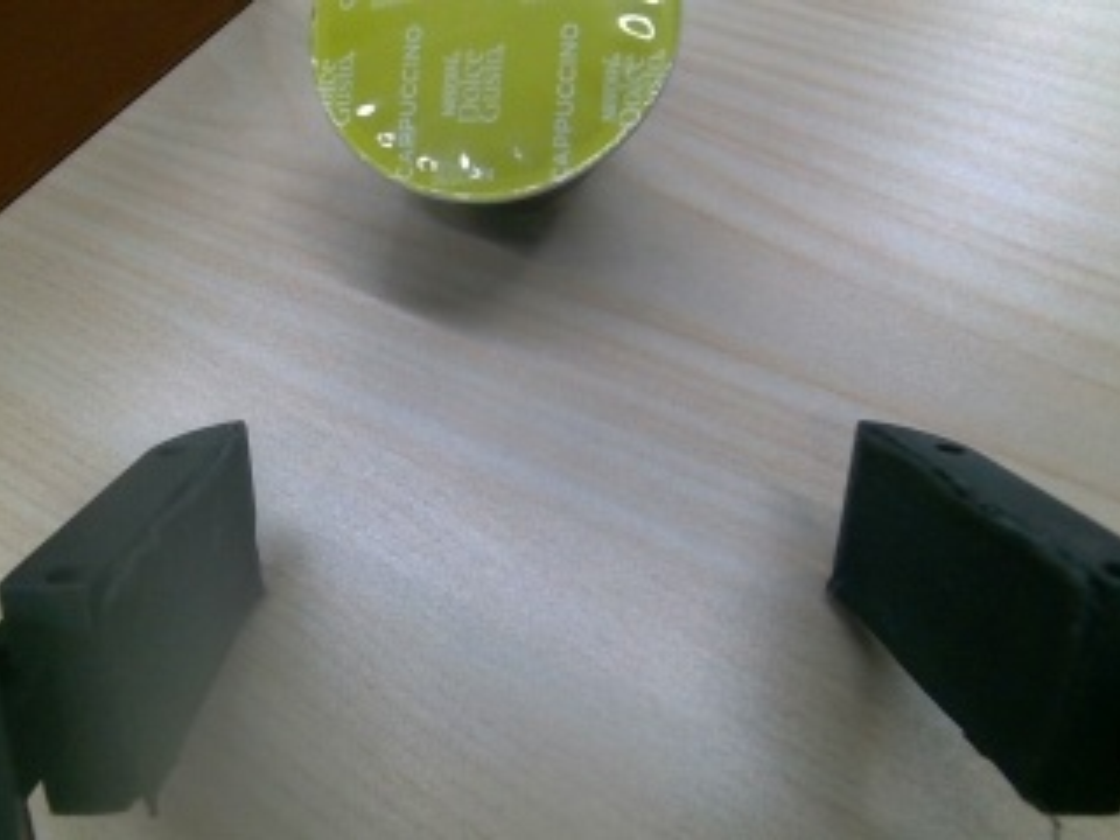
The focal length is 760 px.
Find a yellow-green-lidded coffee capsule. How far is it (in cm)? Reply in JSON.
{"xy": [484, 96], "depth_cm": 10.3}
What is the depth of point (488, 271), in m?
0.129
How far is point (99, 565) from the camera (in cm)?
6.0
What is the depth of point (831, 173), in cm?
13.9
